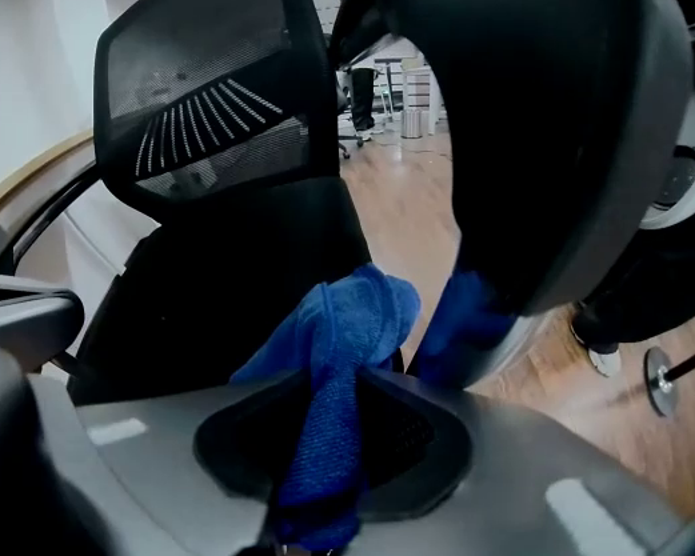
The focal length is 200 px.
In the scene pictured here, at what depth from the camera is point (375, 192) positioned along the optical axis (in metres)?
1.201

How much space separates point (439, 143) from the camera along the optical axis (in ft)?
5.616

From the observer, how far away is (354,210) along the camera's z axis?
0.291 m

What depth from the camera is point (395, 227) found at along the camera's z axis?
3.137 ft

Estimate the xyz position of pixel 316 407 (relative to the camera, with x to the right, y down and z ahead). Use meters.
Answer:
(-0.014, 0.062, 0.087)

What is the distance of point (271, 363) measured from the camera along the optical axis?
0.378 feet

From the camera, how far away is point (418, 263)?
0.796m

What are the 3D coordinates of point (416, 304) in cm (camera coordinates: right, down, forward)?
(5.0, 1.9, 14.1)

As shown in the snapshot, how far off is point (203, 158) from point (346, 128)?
8.542ft

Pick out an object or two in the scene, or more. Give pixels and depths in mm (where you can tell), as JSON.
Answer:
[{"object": "black office chair seat", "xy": [224, 294], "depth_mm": 222}, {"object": "blue cloth", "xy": [343, 326], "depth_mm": 111}, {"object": "mesh backrest", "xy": [211, 107]}]

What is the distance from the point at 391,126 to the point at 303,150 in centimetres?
283.3

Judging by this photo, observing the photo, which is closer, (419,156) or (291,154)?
(291,154)

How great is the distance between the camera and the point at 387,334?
11.9 centimetres

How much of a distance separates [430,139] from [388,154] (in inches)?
26.00

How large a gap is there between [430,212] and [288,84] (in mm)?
951

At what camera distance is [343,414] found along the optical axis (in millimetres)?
86

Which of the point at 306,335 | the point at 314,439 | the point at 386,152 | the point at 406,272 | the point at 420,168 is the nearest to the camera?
the point at 314,439

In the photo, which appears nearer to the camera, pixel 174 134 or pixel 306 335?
pixel 306 335
